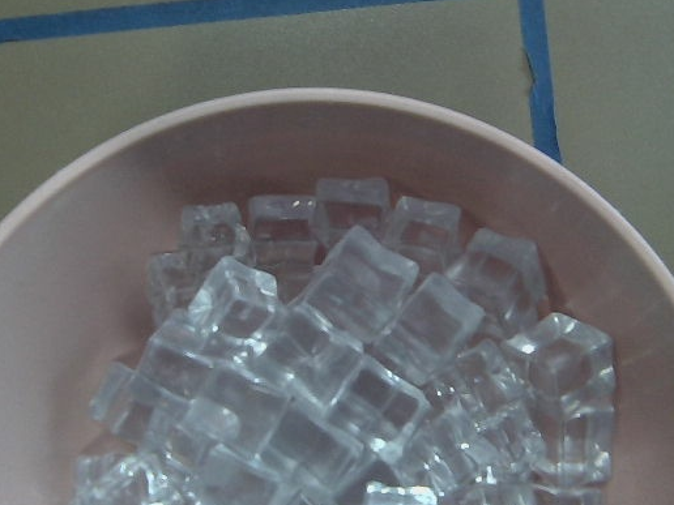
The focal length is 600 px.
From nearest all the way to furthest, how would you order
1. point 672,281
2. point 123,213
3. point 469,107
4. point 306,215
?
point 672,281 → point 123,213 → point 306,215 → point 469,107

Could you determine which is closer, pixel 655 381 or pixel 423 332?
pixel 655 381

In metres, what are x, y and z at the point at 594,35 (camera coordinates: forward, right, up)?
(0.242, 0.104, 0.087)

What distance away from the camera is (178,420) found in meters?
0.18

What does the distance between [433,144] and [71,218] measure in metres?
0.09

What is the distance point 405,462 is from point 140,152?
0.11 metres

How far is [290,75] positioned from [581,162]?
0.12 metres

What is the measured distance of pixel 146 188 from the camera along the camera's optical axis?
0.17 metres

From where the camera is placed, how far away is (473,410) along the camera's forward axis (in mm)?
179

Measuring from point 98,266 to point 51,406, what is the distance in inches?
1.94

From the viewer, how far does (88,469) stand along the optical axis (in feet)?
0.63

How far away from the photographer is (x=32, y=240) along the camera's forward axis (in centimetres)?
15.2

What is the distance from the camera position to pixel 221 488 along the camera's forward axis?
0.577 feet

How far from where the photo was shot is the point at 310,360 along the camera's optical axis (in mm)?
178

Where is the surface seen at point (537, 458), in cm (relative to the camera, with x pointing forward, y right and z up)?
(18.0, 6.0, -6.2)

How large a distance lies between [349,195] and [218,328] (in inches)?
2.23

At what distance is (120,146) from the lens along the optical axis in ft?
0.48

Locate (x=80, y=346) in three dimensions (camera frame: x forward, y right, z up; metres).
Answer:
(0.193, -0.081, -0.030)

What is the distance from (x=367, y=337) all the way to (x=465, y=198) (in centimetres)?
5.0

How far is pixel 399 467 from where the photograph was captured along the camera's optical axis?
175 mm

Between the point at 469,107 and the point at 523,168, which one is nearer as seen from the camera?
the point at 523,168

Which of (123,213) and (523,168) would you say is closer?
(523,168)

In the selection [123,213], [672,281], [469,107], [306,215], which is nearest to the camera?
[672,281]
